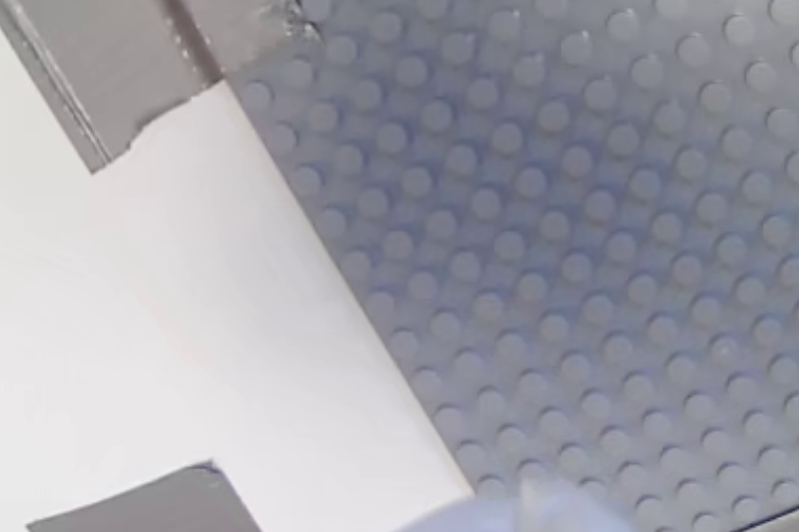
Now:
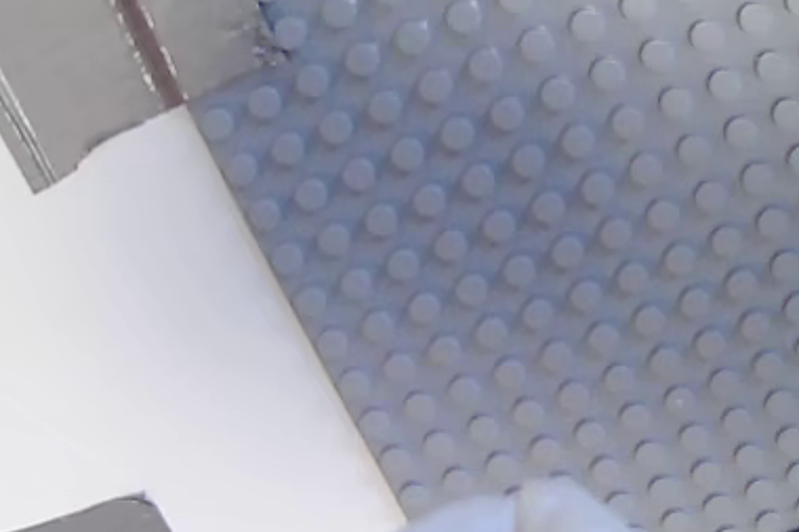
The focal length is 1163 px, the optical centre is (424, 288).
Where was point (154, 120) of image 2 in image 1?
[198, 97]
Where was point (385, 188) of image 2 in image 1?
[418, 149]
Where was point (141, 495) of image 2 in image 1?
[209, 463]
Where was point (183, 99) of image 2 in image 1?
[223, 75]
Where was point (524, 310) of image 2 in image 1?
[562, 263]
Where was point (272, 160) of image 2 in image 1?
[308, 128]
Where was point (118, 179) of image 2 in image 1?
[168, 155]
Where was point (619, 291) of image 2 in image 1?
[654, 241]
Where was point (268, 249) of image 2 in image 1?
[312, 214]
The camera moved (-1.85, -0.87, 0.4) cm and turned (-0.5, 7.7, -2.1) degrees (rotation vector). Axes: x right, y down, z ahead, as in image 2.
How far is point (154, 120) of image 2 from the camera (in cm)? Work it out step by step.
In image 1: (198, 97)
Lens distortion: too large to triangulate
Depth ≈ 17.6 cm
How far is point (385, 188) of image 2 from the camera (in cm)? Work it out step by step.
In image 1: (418, 149)
Lens distortion: small
Corrected for the turn = (418, 149) rotated by (0.5, -7.7, 2.1) degrees = (266, 134)
Disparity in x = 266 - 385 = -119 px
Pixels from centre = 266 - 424 = -158 px
Depth = (focal length · move right - pixels from centre · move ahead) / disparity = (1163 · (-1.85) - (-158) · 0.4) / (-119) = (-2151.55 - (-63.2)) / (-119) = -2088.35 / (-119) = 17.5 cm
